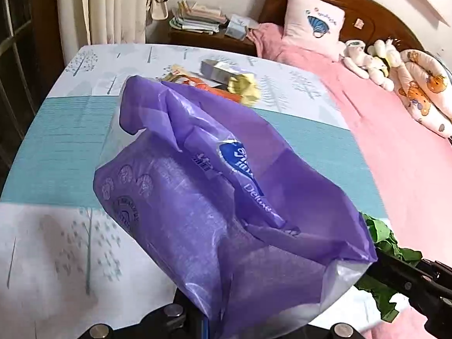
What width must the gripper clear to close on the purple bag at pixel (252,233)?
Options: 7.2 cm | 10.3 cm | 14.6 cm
7.2 cm
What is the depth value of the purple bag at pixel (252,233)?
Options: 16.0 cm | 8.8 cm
8.8 cm
